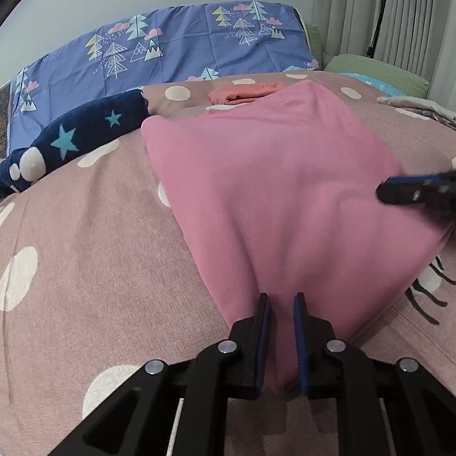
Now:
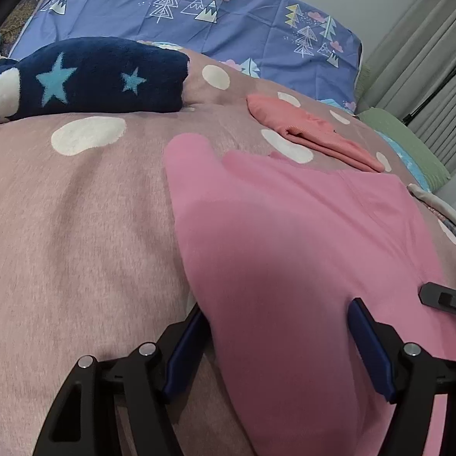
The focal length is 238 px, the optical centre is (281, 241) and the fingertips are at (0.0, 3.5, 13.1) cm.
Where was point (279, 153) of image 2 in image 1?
[215, 110]
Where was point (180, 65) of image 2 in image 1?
[136, 96]
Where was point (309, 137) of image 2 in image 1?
[245, 95]
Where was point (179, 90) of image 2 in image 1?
[144, 110]
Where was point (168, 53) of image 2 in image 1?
[127, 93]
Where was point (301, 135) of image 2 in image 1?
[239, 96]
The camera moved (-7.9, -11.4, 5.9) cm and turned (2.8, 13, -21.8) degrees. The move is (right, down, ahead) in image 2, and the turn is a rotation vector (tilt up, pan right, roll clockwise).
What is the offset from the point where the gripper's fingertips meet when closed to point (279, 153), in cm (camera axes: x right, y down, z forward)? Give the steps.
Match in image 1: (215, 110)
Lens distortion: large, but it has little effect on this depth
Corrected for the turn = (215, 110) rotated by (-2.8, -13, 21.8) degrees = (212, 91)
Parallax in x = 212 - 279 = -67 px
Pixels from centre = 212 - 281 = -69 px
Depth = (focal length * move right - pixels from centre * move ahead) / parallax = (238 * (-7.9) - (-69) * 5.9) / (-67) = (-1880.2 - (-407.1)) / (-67) = -1473.1 / (-67) = 22.0 cm
Right of the camera: about -0.2 cm
Down from the camera: about -8.6 cm
From the fingertips = (right, down, depth) - fingertips = (-0.2, -8.6, 22.0) - (0.0, 3.5, 13.1) = (-0.2, -12.1, 8.9) cm
Would the fingertips close on that exact spot? no
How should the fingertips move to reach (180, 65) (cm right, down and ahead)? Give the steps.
Match in image 1: (136, 96)
Lens distortion: too large to triangulate
Depth: about 17.1 cm
Right of the camera: about -10.0 cm
Down from the camera: about -17.4 cm
From the fingertips = (right, down, depth) - fingertips = (-10.0, -17.4, 17.1) - (0.0, 3.5, 13.1) = (-10.0, -20.9, 4.0) cm
Would the fingertips close on that exact spot? no
